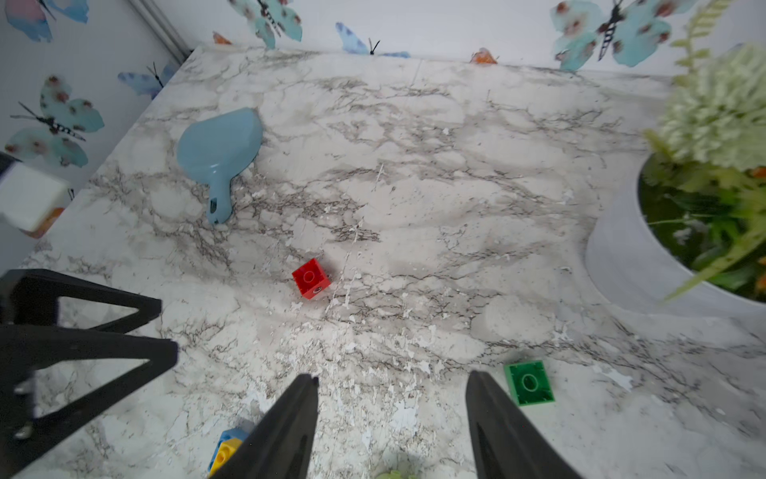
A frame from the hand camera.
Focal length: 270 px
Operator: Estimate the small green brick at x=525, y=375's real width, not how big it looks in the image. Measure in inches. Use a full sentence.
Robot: The physical width of the small green brick at x=525, y=375 comes out to 1.5 in.
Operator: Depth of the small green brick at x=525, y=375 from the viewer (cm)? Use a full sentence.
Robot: From the viewpoint of this photo, the small green brick at x=525, y=375 is 25.2 cm away.
